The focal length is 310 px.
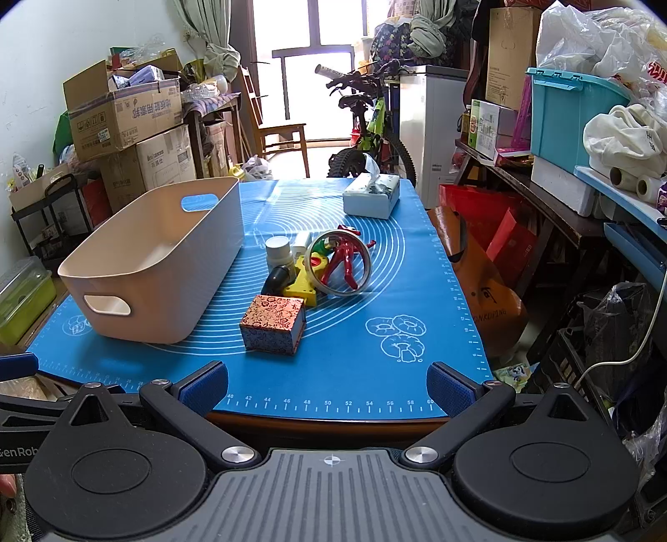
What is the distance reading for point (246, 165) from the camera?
76.62 inches

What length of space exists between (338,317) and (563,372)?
543 mm

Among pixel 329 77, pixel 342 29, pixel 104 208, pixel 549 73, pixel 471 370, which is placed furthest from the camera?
pixel 342 29

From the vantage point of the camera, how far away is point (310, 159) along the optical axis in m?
2.680

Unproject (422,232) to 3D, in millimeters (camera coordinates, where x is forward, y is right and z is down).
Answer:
(540, 162, -112)

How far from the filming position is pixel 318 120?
2.993m

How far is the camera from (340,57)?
253.5cm

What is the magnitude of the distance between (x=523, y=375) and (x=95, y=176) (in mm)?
1775

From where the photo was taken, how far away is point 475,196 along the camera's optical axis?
1.083 metres

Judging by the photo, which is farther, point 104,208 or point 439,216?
point 104,208

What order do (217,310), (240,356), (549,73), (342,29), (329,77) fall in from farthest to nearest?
(342,29) > (329,77) > (549,73) > (217,310) > (240,356)

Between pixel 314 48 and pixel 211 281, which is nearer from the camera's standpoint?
pixel 211 281

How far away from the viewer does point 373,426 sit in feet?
0.859

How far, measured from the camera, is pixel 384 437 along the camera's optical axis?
0.259 meters

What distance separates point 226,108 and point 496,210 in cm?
172.4

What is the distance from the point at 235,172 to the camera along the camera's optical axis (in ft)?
6.011

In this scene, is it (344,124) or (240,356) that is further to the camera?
(344,124)

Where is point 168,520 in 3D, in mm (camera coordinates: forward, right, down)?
(36, -27, 37)

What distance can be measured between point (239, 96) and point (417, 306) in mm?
2079

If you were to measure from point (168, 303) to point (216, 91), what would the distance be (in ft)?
5.437

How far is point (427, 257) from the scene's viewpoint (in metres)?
0.474

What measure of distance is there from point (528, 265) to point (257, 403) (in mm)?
804

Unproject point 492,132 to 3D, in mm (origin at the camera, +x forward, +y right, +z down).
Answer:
(914, 579, -586)
